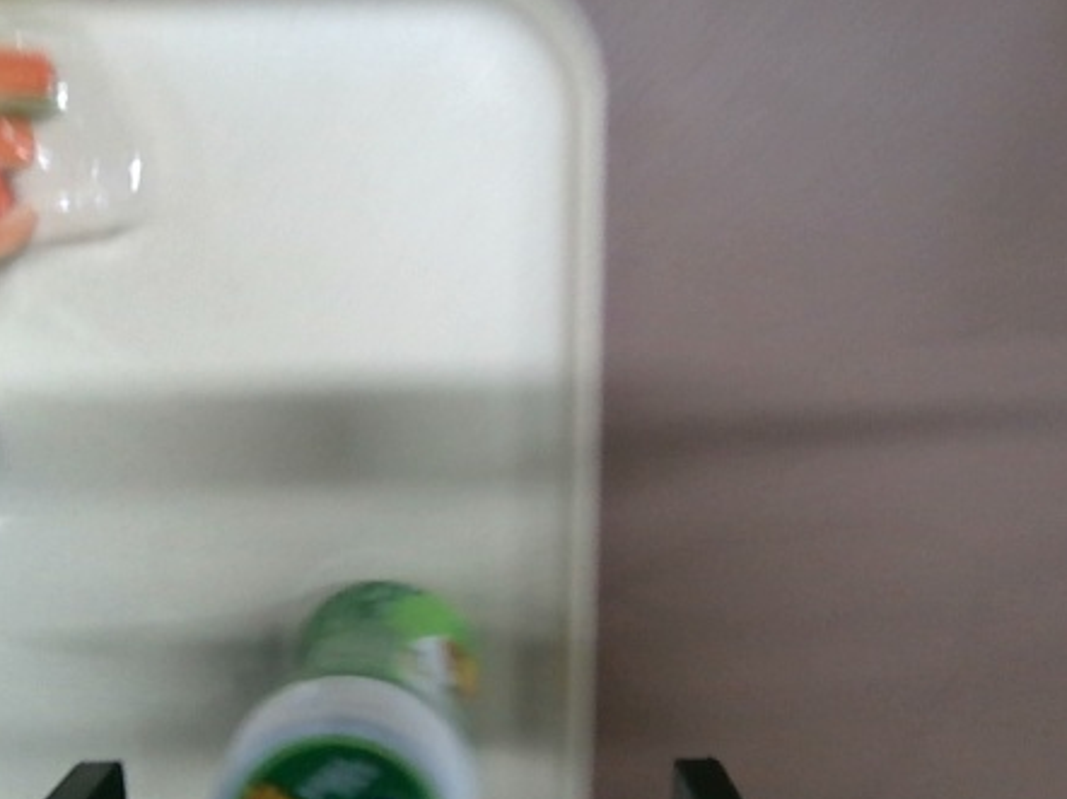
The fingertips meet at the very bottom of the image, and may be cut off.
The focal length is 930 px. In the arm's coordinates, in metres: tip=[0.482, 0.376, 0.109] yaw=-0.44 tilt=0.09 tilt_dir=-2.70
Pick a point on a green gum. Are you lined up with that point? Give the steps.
Green gum: pixel (348, 797)
Where the gripper would land: (457, 562)
Gap right in the picture ≈ -0.017 m
Gap up in the picture ≈ -0.025 m
Picture right, in the arm's axes = (cos(yaw), sin(yaw)) = (cos(-0.44), sin(-0.44)) = (0.905, -0.426)
Picture up, in the arm's axes = (-sin(yaw), cos(yaw)) = (0.426, 0.905)
Move = gap right × picture right + gap up × picture up = -0.017 × (0.905, -0.426) + (-0.025) × (0.426, 0.905) = (-0.026, -0.015) m
Target = tip + move = (0.482, 0.376) + (-0.026, -0.015) = (0.456, 0.361) m
Distance to move = √((-0.026)² + (-0.015)²) = 0.030 m
Lined up (within 0.02 m)? 0.030 ≥ 0.02, so no
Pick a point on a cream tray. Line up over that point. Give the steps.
Cream tray: pixel (363, 232)
Where the gripper would land: (457, 562)
Gap right in the picture ≈ -0.022 m
Gap up in the picture ≈ 0.091 m
Picture right, in the arm's axes = (cos(yaw), sin(yaw)) = (cos(-0.44), sin(-0.44)) = (0.905, -0.426)
Picture up, in the arm's axes = (-sin(yaw), cos(yaw)) = (0.426, 0.905)
Move = gap right × picture right + gap up × picture up = -0.022 × (0.905, -0.426) + 0.091 × (0.426, 0.905) = (0.019, 0.092) m
Target = tip + move = (0.482, 0.376) + (0.019, 0.092) = (0.501, 0.468) m
Distance to move = √(0.019² + 0.092²) = 0.094 m
Lined up to begin with (within 0.02 m)? 0.094 ≥ 0.02, so no
